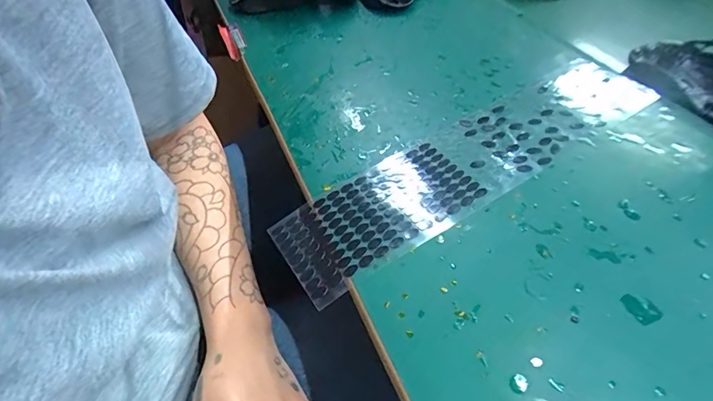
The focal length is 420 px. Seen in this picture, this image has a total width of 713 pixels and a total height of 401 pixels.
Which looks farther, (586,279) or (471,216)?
(471,216)

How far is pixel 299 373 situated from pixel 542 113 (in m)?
0.30

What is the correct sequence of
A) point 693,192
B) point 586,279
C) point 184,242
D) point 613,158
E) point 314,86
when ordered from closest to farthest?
point 586,279
point 693,192
point 613,158
point 184,242
point 314,86

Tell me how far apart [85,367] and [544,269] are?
26.1 centimetres

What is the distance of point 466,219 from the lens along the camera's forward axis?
0.29 m

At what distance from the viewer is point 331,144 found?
365 millimetres

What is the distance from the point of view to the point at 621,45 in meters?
0.41

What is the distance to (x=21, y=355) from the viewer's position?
0.18m

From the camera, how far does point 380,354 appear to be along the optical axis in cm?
23.7

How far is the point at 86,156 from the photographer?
222 mm

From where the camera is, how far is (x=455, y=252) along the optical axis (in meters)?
0.28

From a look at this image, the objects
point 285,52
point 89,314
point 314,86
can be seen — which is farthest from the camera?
point 285,52

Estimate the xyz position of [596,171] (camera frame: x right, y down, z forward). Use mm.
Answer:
(177, -21, 306)

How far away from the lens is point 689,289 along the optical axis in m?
0.24

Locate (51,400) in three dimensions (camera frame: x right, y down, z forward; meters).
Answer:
(-0.141, 0.092, 0.192)

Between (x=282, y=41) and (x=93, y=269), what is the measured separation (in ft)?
1.18

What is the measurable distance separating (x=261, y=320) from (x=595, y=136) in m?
0.31

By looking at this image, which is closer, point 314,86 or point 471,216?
point 471,216

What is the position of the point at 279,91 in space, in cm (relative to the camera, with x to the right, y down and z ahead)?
(-7.9, -11.0, 42.3)

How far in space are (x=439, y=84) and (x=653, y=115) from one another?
17.9 cm

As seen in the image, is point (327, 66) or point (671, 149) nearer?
point (671, 149)

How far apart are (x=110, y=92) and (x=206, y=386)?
0.21 m

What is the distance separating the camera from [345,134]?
374 mm
